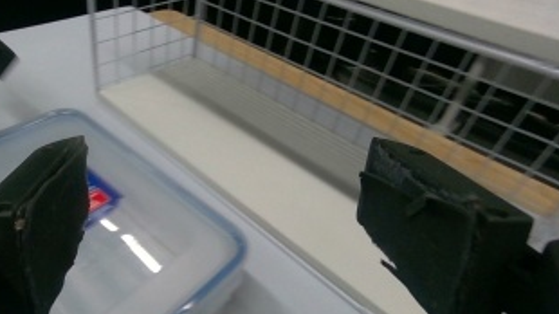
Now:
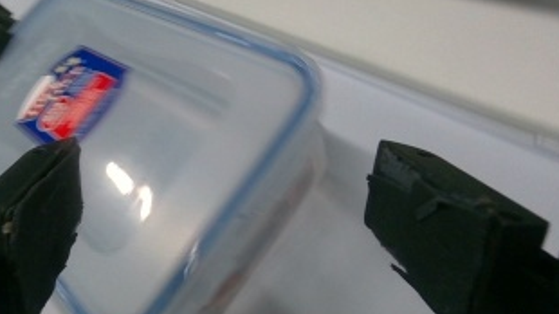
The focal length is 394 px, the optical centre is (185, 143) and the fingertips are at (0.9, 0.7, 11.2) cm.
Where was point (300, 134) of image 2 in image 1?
[233, 274]
